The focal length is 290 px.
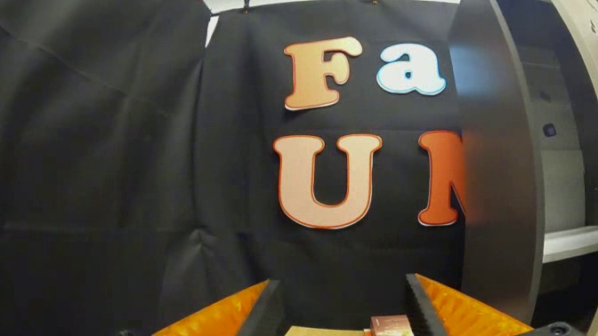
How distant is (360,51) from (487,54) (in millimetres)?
546

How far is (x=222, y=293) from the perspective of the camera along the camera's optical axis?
31.34 inches

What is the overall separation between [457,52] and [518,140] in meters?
0.407

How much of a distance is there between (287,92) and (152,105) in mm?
442

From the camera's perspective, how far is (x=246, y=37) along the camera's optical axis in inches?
39.46

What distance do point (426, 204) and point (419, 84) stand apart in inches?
17.16

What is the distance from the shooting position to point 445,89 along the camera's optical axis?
0.792 metres

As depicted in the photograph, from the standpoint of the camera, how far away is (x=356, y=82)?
0.874 metres

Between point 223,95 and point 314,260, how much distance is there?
0.678 m

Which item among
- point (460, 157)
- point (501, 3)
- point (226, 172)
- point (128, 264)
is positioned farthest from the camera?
point (226, 172)

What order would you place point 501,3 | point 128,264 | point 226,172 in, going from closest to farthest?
1. point 501,3
2. point 128,264
3. point 226,172

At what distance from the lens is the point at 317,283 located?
79.4 centimetres

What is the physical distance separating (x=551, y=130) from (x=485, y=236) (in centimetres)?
41.3

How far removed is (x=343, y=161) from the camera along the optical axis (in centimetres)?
82.2

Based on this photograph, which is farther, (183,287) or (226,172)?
(226,172)

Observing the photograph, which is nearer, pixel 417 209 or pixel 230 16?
pixel 417 209

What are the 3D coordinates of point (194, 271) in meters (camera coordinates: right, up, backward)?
(-0.318, -0.348, -0.756)

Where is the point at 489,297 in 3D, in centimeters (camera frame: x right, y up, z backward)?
(34.8, -29.2, -39.9)

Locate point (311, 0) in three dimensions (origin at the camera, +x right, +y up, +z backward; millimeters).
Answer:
(29, 808, -1019)

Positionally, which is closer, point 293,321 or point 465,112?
point 465,112

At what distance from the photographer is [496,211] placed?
42.7 centimetres

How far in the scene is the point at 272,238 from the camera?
2.798ft

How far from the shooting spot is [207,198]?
2.808 ft
